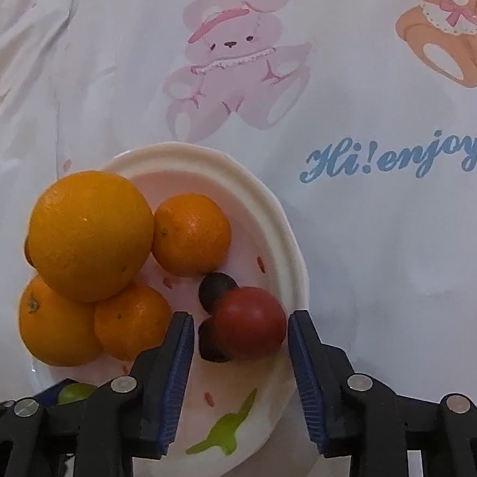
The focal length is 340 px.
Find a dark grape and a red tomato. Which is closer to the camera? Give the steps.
Dark grape: at (214, 286), depth ≈ 16.8 cm
Red tomato: at (248, 317), depth ≈ 11.4 cm
Comparison: 11.4 < 16.8
Answer: red tomato
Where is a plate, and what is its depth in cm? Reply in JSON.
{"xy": [236, 403], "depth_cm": 15.1}
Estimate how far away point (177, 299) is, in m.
0.189
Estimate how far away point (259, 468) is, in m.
0.138
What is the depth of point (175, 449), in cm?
15.2
